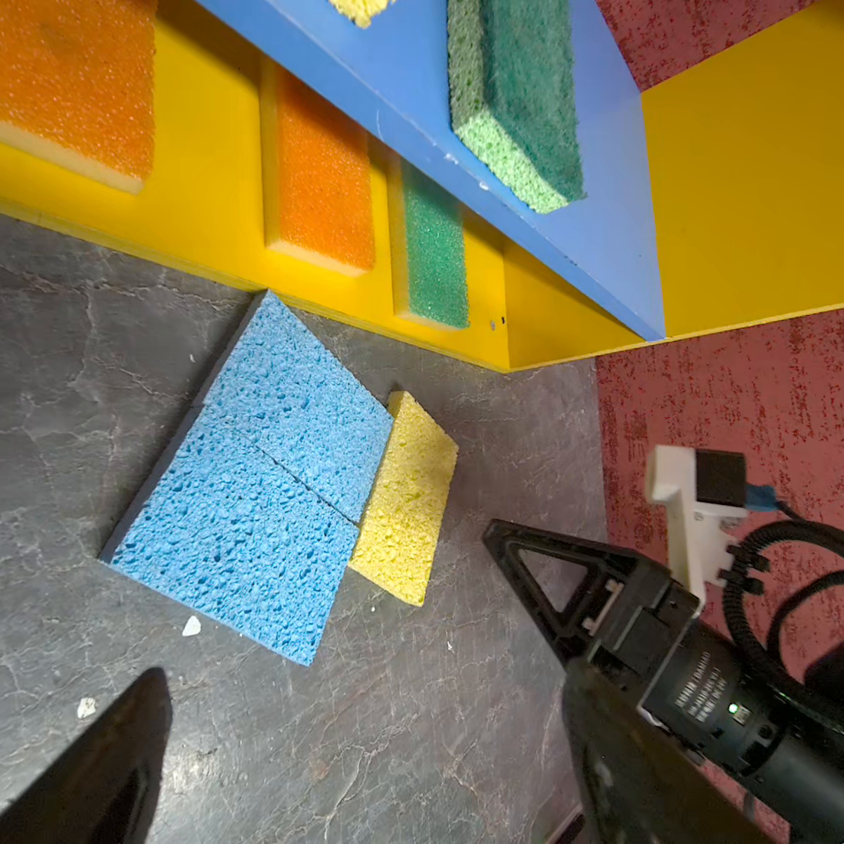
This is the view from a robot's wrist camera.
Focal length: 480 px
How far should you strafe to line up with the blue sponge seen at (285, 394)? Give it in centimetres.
Close to 4.2 cm left.
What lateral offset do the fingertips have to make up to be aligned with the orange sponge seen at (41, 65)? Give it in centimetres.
Roughly 11.7 cm left.
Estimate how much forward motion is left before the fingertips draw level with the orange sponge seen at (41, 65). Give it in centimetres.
Roughly 15.0 cm ahead of the tips.
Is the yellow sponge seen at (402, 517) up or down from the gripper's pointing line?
The gripper should go down.
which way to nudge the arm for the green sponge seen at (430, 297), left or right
Right, as far as I can tell.
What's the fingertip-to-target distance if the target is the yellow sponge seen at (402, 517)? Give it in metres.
Distance is 0.230 m.
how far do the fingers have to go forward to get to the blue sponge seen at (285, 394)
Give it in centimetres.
18.0 cm from the fingertips.
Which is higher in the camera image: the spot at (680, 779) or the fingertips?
In the camera image, the fingertips appear higher than the spot at (680, 779).
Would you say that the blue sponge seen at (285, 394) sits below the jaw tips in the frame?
No.
